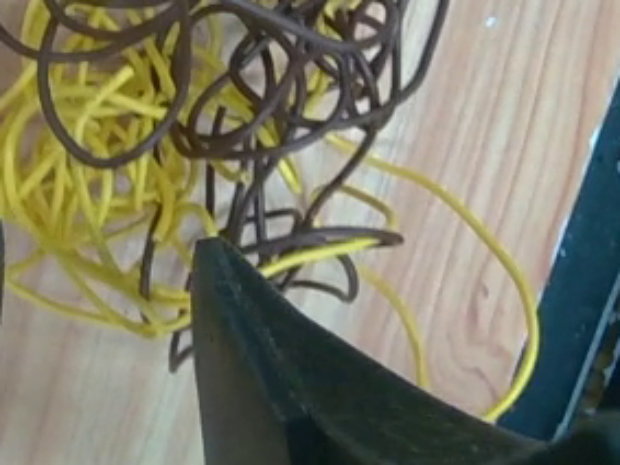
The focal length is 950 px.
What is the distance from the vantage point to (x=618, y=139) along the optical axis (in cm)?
26.6

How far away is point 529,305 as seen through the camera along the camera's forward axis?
259 millimetres

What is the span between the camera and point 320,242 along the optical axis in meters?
0.222

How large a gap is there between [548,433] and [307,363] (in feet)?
0.691

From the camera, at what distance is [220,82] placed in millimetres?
182

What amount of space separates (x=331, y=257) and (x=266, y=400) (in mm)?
145

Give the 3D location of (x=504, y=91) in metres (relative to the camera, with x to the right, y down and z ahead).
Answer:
(0.045, -0.034, 0.236)

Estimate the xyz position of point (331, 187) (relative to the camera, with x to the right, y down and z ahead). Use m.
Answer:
(0.004, -0.011, 0.224)

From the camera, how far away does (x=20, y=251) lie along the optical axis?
20.3cm

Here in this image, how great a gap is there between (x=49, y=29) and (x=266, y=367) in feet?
0.321

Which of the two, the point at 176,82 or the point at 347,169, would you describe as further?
the point at 347,169

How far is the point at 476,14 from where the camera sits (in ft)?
0.740

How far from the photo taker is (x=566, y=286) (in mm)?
277

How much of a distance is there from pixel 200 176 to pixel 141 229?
0.016 meters

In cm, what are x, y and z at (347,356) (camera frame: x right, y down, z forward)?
(0.3, 1.3, 10.2)

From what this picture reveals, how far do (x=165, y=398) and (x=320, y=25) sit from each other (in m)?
0.099

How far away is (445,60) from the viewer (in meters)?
0.227

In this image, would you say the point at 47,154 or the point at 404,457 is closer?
the point at 404,457

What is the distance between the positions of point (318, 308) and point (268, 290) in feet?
0.390

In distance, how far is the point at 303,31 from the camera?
0.177 meters

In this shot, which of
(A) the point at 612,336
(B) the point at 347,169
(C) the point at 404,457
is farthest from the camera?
(A) the point at 612,336

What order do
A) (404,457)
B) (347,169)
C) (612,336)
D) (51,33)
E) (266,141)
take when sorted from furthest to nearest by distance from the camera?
(612,336) → (347,169) → (266,141) → (51,33) → (404,457)

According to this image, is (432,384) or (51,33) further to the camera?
(432,384)
